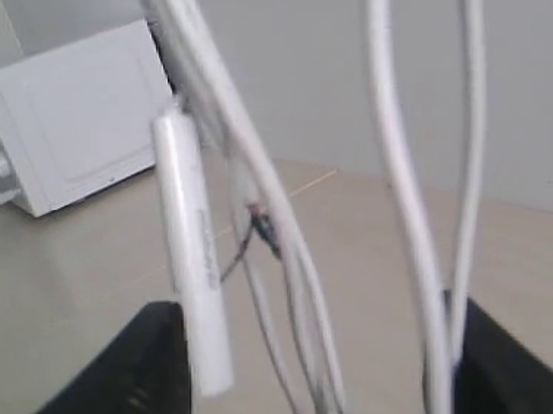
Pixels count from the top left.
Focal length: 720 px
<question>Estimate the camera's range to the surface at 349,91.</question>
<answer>Its depth is about 892 millimeters.</answer>
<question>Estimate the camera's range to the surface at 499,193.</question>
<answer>Its depth is about 762 millimeters.</answer>
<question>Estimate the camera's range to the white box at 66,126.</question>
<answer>Its depth is about 1202 millimeters.</answer>
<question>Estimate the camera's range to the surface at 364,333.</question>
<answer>Its depth is about 626 millimeters.</answer>
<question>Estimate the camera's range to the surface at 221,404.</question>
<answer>Its depth is about 597 millimeters.</answer>
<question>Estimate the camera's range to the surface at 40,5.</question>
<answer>Its depth is about 1794 millimeters.</answer>
